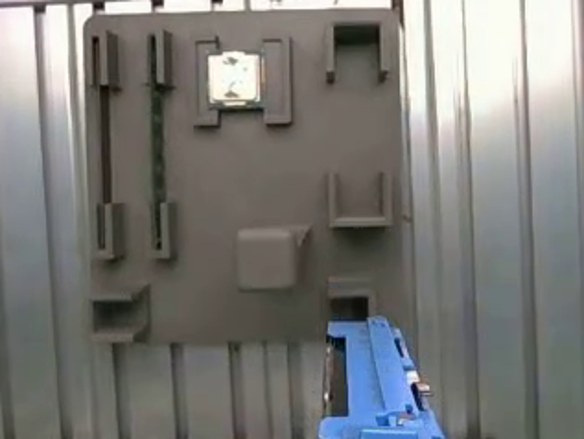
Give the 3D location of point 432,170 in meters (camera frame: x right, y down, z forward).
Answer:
(0.094, -0.033, 0.483)

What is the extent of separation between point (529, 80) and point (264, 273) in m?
0.243

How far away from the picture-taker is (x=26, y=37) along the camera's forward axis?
499mm

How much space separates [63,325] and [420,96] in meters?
0.288

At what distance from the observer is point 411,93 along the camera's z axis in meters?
0.481

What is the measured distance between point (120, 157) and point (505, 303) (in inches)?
10.81

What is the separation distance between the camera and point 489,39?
47.4 cm

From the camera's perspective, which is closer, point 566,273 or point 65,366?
point 566,273

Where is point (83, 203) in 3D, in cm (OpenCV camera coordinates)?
(-14.0, -1.1, 50.3)

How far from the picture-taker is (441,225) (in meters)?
0.484

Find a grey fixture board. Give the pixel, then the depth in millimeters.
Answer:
(244, 172), 485 millimeters

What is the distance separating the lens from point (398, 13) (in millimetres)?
479

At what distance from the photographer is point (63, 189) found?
504 millimetres

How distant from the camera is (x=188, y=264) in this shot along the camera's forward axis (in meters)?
0.492

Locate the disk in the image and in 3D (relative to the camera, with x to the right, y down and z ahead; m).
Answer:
(378, 404), at (0.021, 0.044, 0.173)

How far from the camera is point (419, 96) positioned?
0.480 m

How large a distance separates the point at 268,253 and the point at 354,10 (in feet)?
0.673

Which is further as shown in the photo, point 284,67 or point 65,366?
point 65,366
